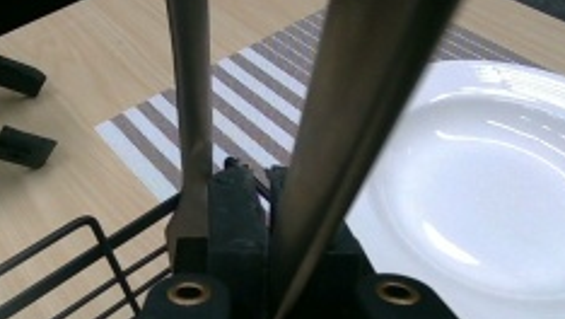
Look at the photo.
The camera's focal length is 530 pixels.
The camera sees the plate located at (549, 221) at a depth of 32.7cm.
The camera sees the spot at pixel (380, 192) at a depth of 32.7cm.
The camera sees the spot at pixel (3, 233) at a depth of 32.1cm.
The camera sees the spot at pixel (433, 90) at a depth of 37.0cm.
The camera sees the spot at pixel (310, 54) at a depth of 44.3cm.
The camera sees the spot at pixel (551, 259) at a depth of 30.9cm.
